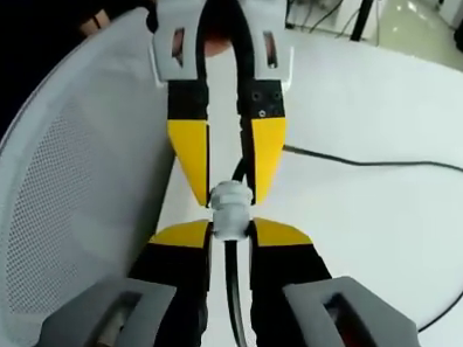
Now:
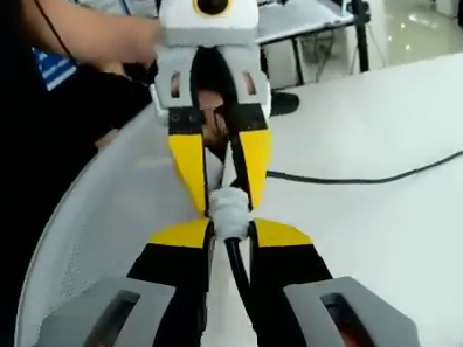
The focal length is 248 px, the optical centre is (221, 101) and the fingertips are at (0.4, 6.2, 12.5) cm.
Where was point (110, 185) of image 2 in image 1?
[76, 97]
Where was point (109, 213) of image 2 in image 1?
[70, 127]
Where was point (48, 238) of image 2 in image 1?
[6, 151]
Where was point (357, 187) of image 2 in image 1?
[329, 163]
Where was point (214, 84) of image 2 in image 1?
[224, 31]
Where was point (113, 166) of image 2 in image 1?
[82, 76]
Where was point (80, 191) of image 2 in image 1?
[42, 100]
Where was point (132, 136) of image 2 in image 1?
[105, 49]
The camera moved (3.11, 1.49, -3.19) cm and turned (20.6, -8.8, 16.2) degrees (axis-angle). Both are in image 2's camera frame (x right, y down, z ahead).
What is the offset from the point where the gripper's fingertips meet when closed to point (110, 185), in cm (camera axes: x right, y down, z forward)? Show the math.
Same point in image 1: (76, 97)
Lens distortion: too large to triangulate
Depth ≈ 27.6 cm
Right of the camera ≈ -13.9 cm
Down from the camera ≈ 10.6 cm
Offset = (right, down, depth) - fingertips = (-13.9, 10.6, 27.6) - (0.4, 6.2, 12.5) = (-14.3, 4.4, 15.1) cm
Between the fingers? no
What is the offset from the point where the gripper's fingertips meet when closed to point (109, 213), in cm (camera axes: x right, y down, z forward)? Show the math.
Same point in image 1: (70, 127)
Lens distortion: too large to triangulate
Depth ≈ 25.4 cm
Right of the camera ≈ -13.5 cm
Down from the camera ≈ 13.5 cm
Offset = (right, down, depth) - fingertips = (-13.5, 13.5, 25.4) - (0.4, 6.2, 12.5) = (-13.9, 7.3, 12.9) cm
Between the fingers? no
